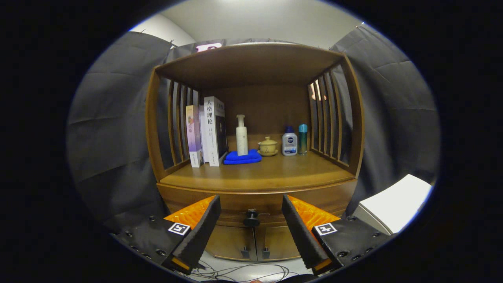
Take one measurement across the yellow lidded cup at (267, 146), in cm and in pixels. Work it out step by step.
Real size ≈ 7.8 cm
Opposite edges: (258, 147), (278, 146)
Apparent size = √((278 − 258)² + (147 − 146)²) = 20 px
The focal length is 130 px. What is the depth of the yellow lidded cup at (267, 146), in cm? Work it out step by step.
Distance from the camera = focal length × real size ÷ apparent size = 130 × 7.8 ÷ 20 = 50.7 cm
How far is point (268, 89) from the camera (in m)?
0.551
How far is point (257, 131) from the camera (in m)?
0.587
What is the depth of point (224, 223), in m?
0.266
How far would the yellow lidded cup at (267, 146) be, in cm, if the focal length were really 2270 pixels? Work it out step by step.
Distance from the camera = focal length × real size ÷ apparent size = 2270 × 7.8 ÷ 20 = 885.3 cm
